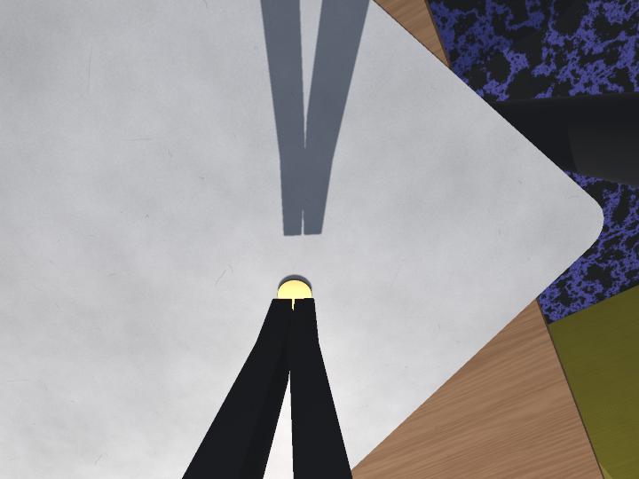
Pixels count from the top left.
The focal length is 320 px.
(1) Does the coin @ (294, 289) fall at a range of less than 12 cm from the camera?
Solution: No.
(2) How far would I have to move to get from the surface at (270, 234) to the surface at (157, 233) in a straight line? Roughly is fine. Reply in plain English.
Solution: The Euclidean distance from the surface at (270, 234) to the surface at (157, 233) measures 6 cm.
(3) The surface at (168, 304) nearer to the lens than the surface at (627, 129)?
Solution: Yes.
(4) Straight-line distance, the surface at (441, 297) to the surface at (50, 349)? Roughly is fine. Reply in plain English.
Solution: Measured in 3D, the distance from the surface at (441, 297) to the surface at (50, 349) is 22 cm.
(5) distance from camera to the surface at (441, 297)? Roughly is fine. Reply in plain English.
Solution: Along the camera's viewing axis, the surface at (441, 297) is 18 cm out.
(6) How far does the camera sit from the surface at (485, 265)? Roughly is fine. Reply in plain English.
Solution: In this image, the depth of the surface at (485, 265) is roughly 17 cm.
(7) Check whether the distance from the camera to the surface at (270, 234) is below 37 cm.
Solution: Yes.
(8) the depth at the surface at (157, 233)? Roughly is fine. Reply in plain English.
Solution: The depth at the surface at (157, 233) is 16 cm.
